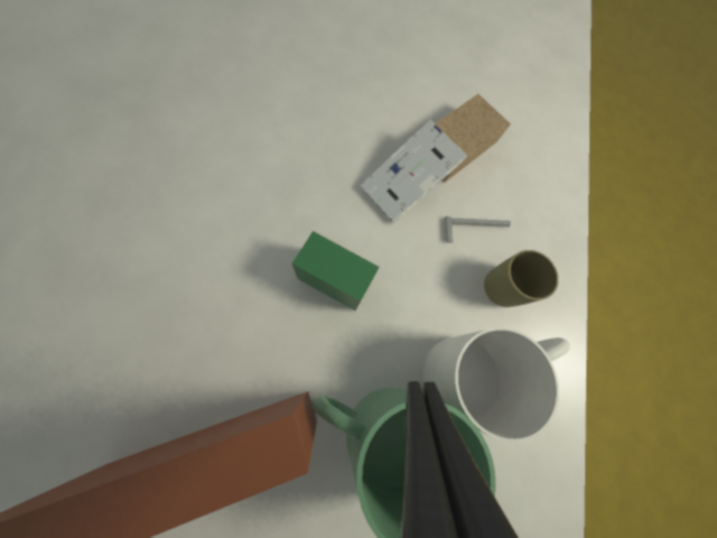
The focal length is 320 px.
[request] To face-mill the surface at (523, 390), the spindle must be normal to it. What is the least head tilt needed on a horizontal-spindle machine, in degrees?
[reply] 1 deg
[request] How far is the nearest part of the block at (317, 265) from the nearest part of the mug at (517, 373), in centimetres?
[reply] 8.0 centimetres
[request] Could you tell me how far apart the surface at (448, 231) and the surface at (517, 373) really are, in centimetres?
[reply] 15.0 centimetres
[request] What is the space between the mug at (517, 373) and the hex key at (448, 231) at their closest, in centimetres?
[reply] 9.8 centimetres
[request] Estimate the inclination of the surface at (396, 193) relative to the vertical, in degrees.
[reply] 69 deg
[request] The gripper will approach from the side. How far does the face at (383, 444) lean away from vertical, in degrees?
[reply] 90 deg
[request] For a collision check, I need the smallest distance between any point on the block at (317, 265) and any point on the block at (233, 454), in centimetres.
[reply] 8.4 centimetres
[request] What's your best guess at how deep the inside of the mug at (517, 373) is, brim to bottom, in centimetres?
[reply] 7.6 centimetres
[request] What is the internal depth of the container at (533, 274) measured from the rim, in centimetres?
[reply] 4.8 centimetres
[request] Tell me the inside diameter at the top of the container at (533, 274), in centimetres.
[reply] 4.3 centimetres
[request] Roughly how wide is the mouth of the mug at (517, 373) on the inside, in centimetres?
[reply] 7.2 centimetres
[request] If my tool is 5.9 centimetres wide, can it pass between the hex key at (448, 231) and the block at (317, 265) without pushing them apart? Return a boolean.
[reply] true
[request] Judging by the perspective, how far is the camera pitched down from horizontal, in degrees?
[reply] 73 deg
